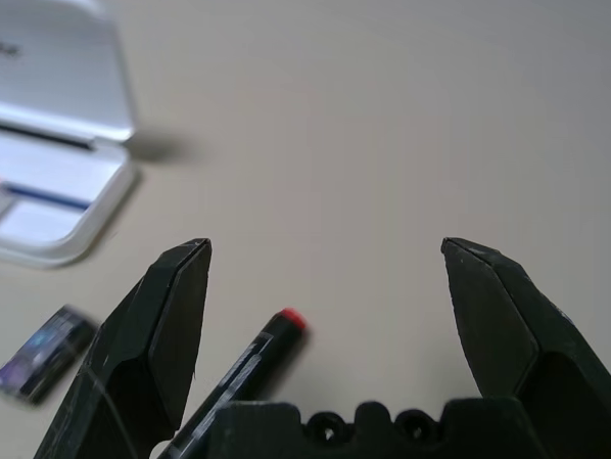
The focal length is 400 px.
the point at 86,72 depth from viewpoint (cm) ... 22
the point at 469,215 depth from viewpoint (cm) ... 27
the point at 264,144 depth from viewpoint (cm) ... 29
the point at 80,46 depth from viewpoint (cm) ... 21
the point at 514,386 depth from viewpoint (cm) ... 8
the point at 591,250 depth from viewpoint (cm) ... 25
